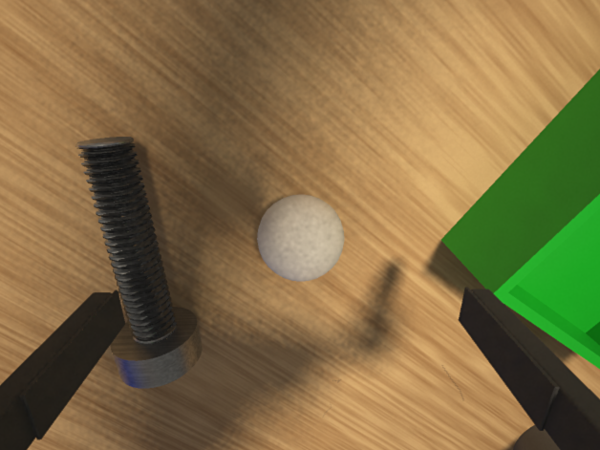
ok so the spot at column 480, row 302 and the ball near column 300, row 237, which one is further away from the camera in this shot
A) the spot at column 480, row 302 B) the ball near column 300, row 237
B
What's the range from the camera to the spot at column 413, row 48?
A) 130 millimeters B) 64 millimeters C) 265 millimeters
A
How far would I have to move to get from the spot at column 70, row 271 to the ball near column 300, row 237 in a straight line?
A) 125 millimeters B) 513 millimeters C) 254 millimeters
A
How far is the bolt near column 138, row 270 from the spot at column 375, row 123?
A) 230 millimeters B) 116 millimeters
B
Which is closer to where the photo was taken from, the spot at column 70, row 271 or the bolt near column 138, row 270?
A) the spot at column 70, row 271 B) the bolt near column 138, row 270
B
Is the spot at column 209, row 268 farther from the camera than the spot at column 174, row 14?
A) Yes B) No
A
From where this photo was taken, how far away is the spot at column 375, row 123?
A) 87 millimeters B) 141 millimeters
B
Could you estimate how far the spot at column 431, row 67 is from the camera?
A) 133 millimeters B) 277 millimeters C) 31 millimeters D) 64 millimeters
A
